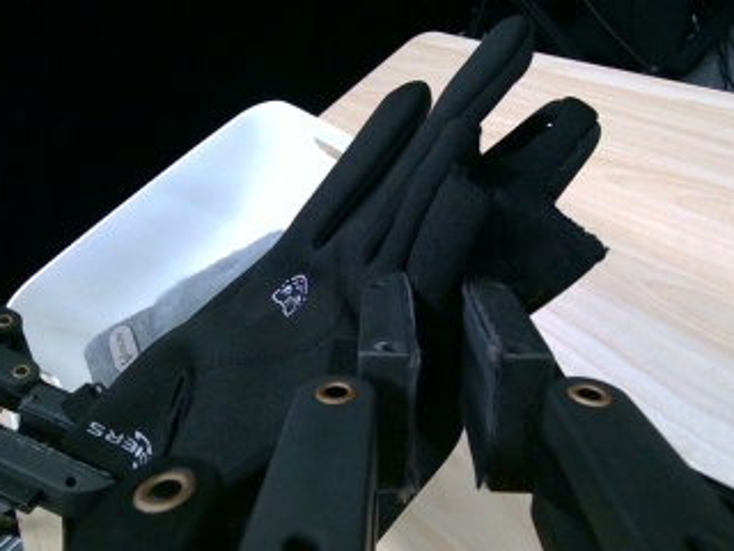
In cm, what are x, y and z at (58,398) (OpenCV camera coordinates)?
(-11.0, 4.4, 18.0)

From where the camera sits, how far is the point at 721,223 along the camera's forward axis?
0.311m

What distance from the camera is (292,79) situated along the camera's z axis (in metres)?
0.938

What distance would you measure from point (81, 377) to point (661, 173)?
47.0 cm

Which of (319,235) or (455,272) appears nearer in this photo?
(455,272)

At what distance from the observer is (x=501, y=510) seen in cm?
26.4

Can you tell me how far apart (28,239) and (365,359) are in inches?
32.31

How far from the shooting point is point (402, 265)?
0.113m

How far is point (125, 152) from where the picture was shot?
767 mm

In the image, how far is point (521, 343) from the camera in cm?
7.4

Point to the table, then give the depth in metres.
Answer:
(723,251), 0.300 metres

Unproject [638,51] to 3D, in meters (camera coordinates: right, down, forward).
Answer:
(0.689, -0.567, 1.234)

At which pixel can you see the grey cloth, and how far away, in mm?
(143,320), 358 mm

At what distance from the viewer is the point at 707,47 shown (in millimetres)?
1196

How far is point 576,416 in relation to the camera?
2.48 inches

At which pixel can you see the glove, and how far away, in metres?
[356, 265], 0.131 metres

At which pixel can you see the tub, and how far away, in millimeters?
(207, 182), 437 millimeters

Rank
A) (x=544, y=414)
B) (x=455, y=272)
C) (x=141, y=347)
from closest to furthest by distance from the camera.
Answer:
(x=544, y=414) < (x=455, y=272) < (x=141, y=347)

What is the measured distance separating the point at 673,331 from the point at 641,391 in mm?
43

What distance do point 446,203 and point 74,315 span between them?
412 mm

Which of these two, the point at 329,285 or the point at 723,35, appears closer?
the point at 329,285
